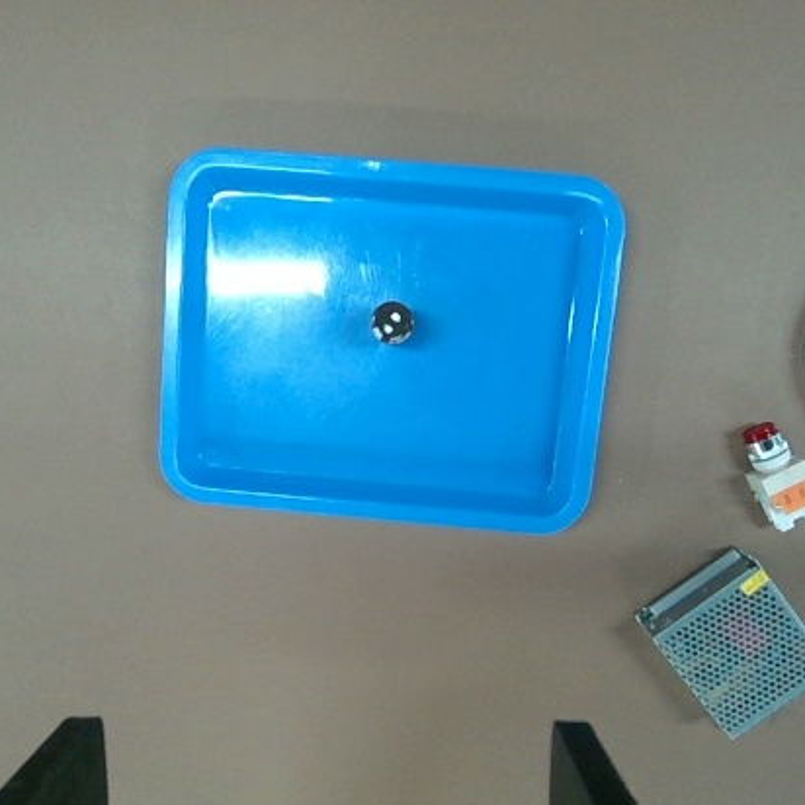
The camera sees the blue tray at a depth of 599 millimeters.
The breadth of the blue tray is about 330 millimeters.
